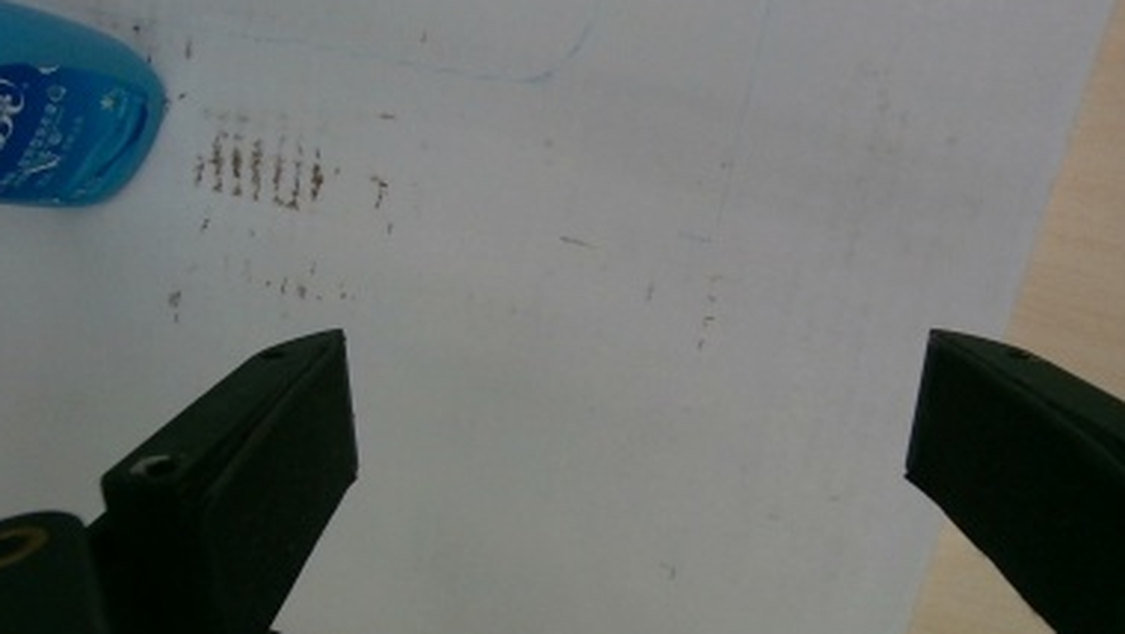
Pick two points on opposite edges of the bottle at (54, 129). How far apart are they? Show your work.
True size ≈ 8.4 cm
Edges: (54, 16), (54, 205)
Size in pixels = 205 − 16 = 189 px
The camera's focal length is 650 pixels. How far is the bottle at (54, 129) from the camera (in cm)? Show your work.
Distance = focal length × true size ÷ size in pixels = 650 × 8.4 ÷ 189 = 28.9 cm
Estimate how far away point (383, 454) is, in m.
0.318
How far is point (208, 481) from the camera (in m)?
0.063
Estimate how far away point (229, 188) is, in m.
0.321
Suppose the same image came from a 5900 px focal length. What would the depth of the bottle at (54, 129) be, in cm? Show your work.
Distance = focal length × true size ÷ size in pixels = 5900 × 8.4 ÷ 189 = 262.2 cm
